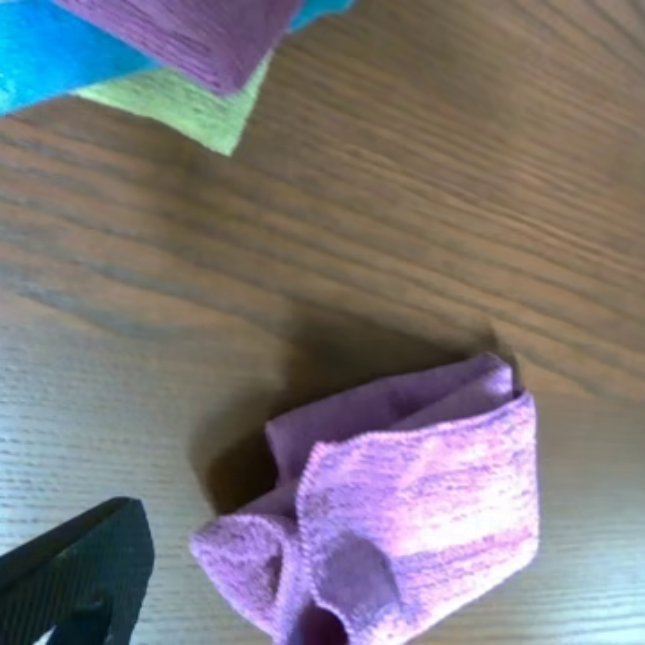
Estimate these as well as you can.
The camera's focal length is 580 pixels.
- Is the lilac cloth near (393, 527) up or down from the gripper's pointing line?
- down
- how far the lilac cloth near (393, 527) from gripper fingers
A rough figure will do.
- 6 inches
